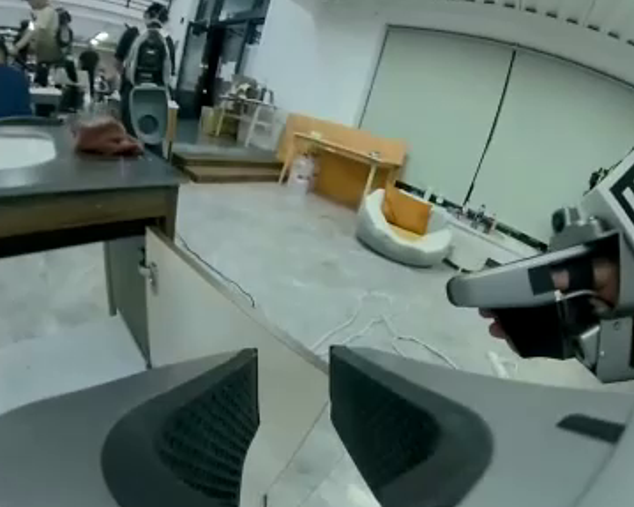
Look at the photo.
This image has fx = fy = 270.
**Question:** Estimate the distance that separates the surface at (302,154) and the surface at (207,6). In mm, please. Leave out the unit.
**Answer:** 5774

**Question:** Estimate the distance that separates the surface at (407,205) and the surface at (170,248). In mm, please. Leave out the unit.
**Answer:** 2477

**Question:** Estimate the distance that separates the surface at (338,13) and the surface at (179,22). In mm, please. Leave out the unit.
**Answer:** 5026

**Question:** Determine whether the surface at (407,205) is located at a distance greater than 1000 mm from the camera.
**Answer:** yes

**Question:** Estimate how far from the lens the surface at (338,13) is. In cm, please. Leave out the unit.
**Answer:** 311.6

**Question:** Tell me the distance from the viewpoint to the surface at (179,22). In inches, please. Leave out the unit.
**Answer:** 194.3

